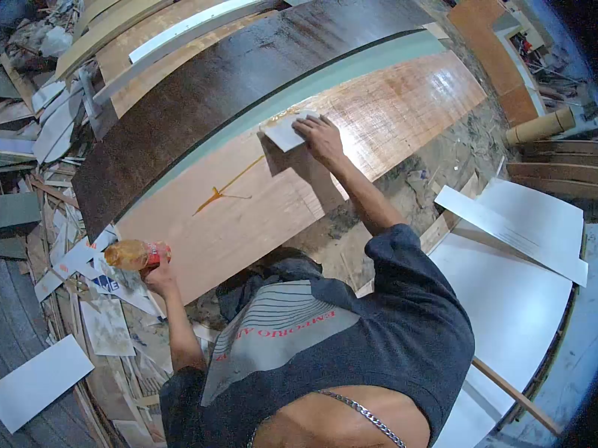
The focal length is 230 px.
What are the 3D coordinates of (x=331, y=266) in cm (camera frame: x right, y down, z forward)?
(20.9, 26.3, 142.8)

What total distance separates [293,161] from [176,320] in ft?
1.535

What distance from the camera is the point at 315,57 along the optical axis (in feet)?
1.974

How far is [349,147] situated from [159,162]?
52.1 cm

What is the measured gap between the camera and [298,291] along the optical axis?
0.458 metres

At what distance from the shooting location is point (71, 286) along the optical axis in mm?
1027

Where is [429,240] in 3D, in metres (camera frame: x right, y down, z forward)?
(0.975, 0.121, 1.518)

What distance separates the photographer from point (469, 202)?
1.557 m

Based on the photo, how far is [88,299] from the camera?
1058 millimetres

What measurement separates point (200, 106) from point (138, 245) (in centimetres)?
43.3

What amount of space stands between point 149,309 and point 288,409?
1.442m

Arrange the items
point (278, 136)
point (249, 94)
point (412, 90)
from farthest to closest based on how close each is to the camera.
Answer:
point (412, 90) > point (249, 94) > point (278, 136)

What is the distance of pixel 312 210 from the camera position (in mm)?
562

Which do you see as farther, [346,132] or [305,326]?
[346,132]

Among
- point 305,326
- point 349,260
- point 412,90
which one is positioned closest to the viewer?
point 305,326

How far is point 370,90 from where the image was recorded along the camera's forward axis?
0.615 m

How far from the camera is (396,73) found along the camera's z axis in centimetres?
64.0

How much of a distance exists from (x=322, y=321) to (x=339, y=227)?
4.023 feet

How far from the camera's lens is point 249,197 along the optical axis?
0.547 meters

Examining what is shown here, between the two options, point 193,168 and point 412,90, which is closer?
point 193,168

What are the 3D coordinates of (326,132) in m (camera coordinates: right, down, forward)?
(0.063, -0.199, 0.472)

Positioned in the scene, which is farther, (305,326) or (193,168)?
(193,168)

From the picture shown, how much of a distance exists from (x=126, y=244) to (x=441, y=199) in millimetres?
1871
